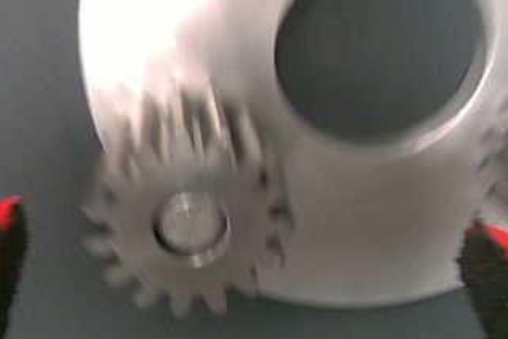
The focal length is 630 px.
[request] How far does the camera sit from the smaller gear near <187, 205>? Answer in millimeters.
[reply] 121 millimeters
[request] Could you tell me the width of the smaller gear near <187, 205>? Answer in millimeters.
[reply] 37 millimeters
